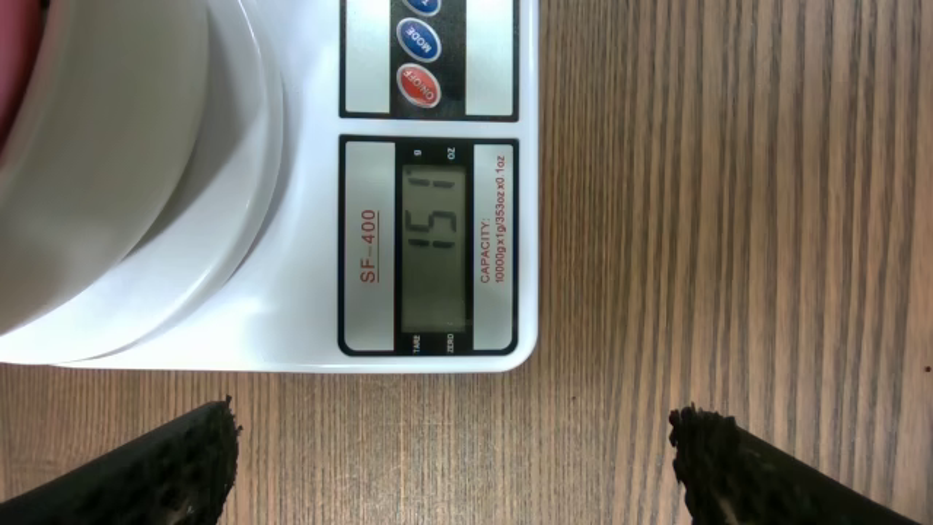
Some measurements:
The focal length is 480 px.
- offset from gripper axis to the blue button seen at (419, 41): Left 0.6 in, up 2.7 in
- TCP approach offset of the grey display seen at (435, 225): 2.6 in
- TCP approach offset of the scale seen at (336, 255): 2.4 in
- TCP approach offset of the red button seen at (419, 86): 3.4 in
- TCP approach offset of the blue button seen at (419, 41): 3.6 in
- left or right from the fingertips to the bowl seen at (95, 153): Left
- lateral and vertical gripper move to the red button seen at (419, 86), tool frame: Left 0.6 in, up 2.2 in
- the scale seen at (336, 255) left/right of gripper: Left
